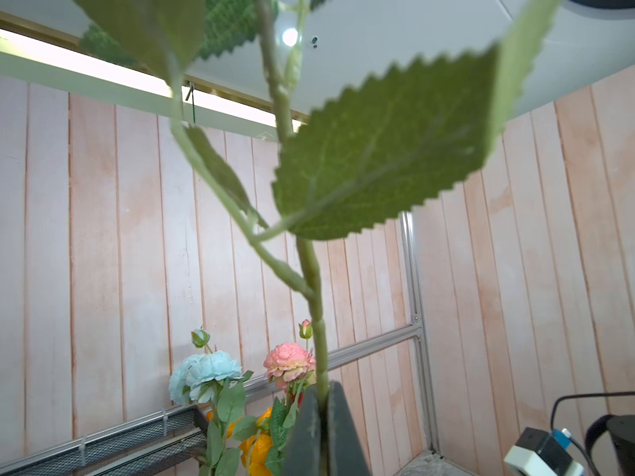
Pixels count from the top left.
Pick the farther one: pixel (495, 231) or pixel (178, 191).
Answer:
pixel (495, 231)
Compare pixel (435, 336) with pixel (283, 142): which one is closer to the camera?
Answer:
pixel (283, 142)
If I'm looking through this camera, how far away is pixel (486, 373)? No need to be exact.
Answer:
76 cm
